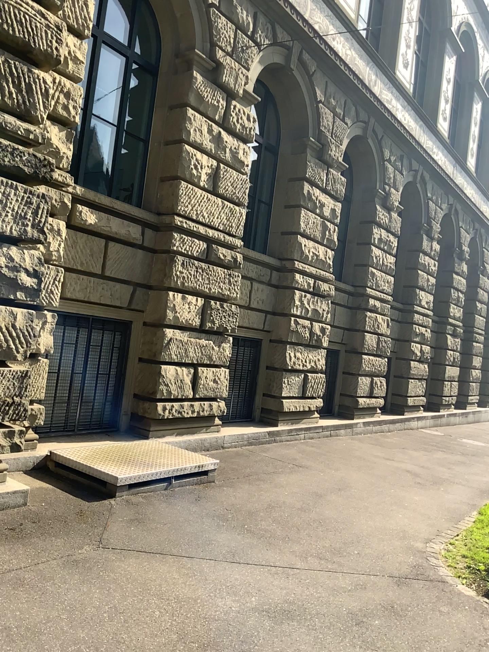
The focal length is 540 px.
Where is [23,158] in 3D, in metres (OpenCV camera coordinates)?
(-1.83, -1.33, 4.50)

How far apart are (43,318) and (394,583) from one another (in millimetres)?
3513

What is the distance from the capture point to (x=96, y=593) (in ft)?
10.7

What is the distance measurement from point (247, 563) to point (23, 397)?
230cm

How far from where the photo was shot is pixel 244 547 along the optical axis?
13.8 ft

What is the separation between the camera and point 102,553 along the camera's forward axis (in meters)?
3.81

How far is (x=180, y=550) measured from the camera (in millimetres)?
4000

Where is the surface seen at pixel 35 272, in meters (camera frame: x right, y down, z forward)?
(-1.80, -0.40, 4.71)

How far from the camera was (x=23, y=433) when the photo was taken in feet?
15.5

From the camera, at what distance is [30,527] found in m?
4.04

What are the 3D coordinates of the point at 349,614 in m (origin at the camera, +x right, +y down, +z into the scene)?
(0.66, 1.84, 3.39)

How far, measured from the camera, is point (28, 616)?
2932 mm

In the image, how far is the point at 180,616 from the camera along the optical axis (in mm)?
3131

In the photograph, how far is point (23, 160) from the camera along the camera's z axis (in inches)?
177
